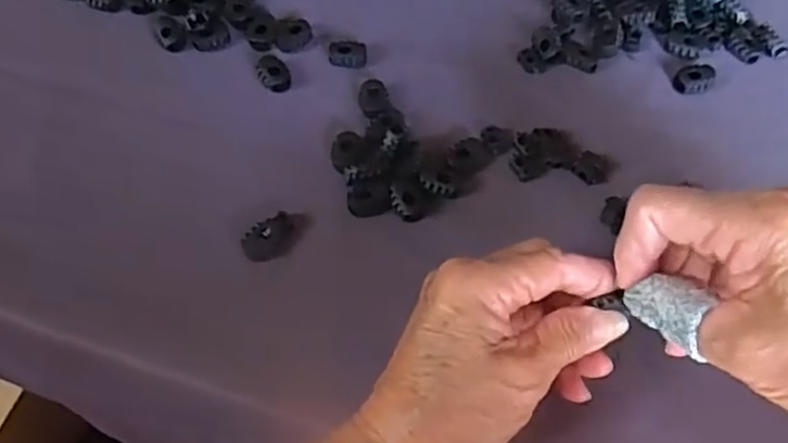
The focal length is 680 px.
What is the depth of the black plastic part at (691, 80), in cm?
39.2
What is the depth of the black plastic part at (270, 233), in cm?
34.7
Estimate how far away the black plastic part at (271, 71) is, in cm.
39.8
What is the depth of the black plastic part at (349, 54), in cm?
40.2
